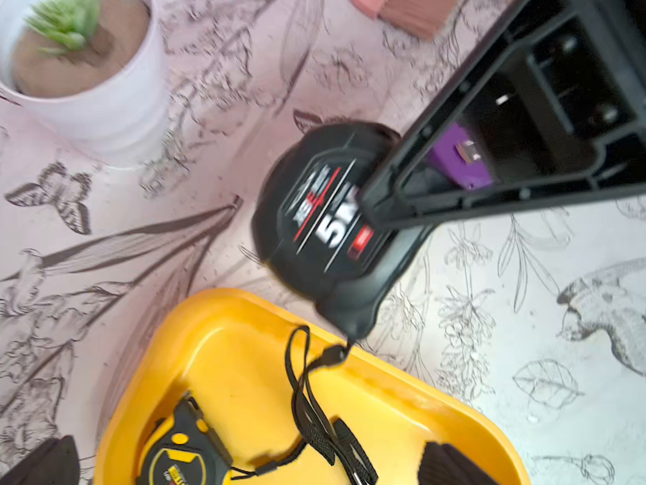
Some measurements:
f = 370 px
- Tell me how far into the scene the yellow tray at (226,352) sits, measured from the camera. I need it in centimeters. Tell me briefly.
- In this image, the depth of the yellow tray at (226,352) is roughly 29.2 cm.
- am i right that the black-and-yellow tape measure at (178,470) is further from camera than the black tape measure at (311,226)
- yes
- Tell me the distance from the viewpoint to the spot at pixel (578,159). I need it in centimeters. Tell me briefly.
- Seen from the camera, the spot at pixel (578,159) lies at a depth of 11.2 cm.
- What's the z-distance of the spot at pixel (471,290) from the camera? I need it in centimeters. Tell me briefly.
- The spot at pixel (471,290) is at a depth of 33.6 cm.
